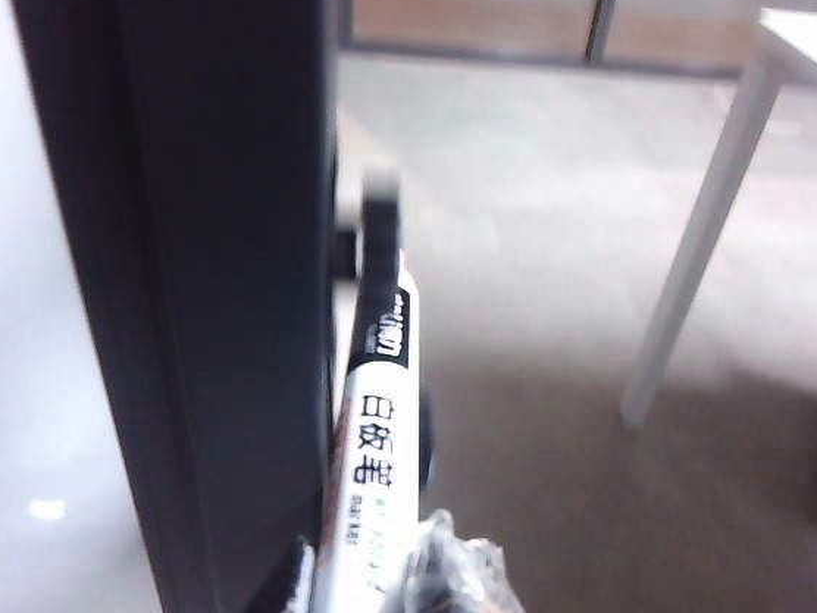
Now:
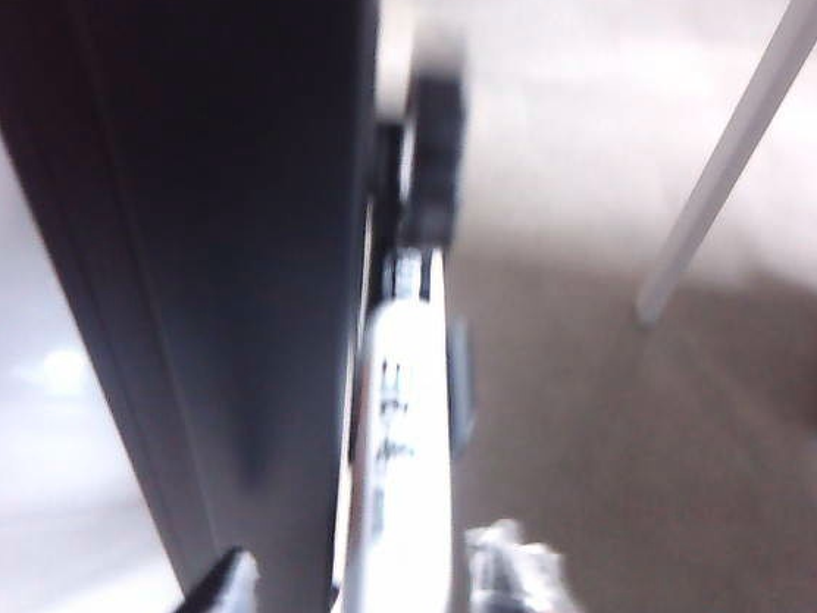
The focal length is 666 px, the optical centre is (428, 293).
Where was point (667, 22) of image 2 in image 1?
[619, 152]
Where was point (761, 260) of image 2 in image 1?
[735, 361]
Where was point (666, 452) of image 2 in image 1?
[667, 558]
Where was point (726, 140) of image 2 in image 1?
[682, 246]
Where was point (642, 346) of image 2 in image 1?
[631, 451]
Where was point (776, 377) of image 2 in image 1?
[766, 473]
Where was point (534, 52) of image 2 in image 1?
[499, 183]
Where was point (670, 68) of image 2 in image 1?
[626, 191]
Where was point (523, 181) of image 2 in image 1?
[500, 299]
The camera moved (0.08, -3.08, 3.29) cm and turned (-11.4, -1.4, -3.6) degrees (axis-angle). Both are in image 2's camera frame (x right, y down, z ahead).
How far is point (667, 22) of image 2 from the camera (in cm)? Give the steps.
In image 1: (619, 152)
Lens distortion: small
With the camera's turn undone = (619, 152) rotated by (11.4, 1.4, 3.6) degrees = (663, 18)
Parallax in x = 663 − 667 = -4 px, too small to triangulate
Estimated depth ≈ 210.9 cm
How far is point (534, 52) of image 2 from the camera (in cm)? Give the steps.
In image 1: (499, 183)
Lens distortion: small
With the camera's turn undone = (499, 183) rotated by (11.4, 1.4, 3.6) degrees = (531, 45)
Parallax in y = 45 − 52 = -7 px, too small to triangulate
Estimated depth ≈ 190.1 cm
